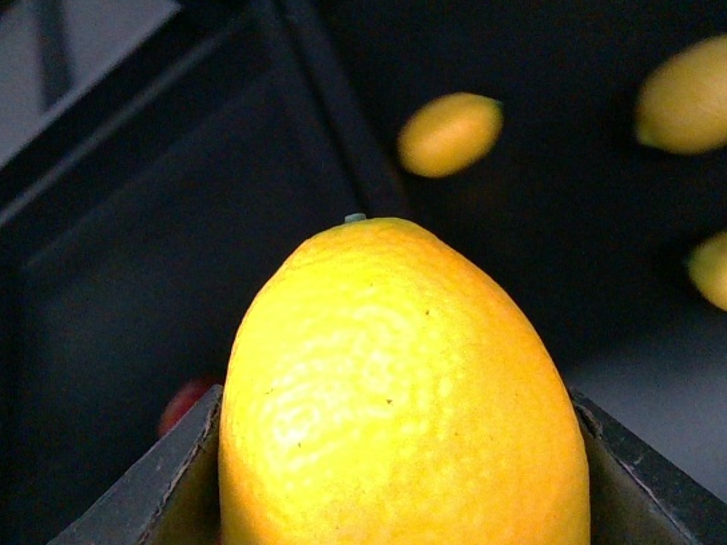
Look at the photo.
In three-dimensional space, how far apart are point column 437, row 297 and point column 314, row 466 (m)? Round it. approximately 0.03 m
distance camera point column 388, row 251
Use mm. approximately 83 mm
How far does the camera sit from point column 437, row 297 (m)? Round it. approximately 0.08 m
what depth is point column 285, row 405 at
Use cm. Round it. approximately 7 cm
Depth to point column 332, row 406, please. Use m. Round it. approximately 0.07 m
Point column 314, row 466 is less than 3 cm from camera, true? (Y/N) N
